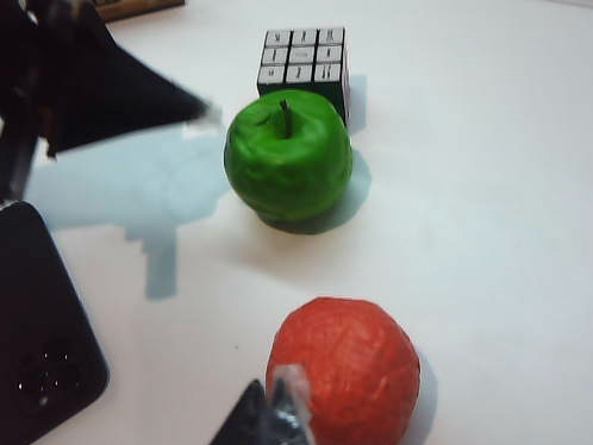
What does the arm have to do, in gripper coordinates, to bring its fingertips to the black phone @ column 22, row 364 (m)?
The hand-frame displacement from the fingertips to the black phone @ column 22, row 364 is 0.164 m to the left, 0.169 m down and 0.142 m forward.

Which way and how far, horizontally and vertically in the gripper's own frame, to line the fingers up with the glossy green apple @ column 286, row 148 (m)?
The in-plane displacement from the gripper axis to the glossy green apple @ column 286, row 148 amounts to 0.015 m to the left and 0.064 m down.

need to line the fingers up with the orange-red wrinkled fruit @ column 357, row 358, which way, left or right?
That's right.

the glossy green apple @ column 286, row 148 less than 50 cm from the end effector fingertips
Yes

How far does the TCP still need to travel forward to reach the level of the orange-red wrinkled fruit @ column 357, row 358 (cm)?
It's 9.5 cm.

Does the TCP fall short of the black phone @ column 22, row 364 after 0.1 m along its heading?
Yes

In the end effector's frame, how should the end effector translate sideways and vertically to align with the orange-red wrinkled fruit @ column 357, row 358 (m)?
Go 0.022 m to the right and 0.104 m down.

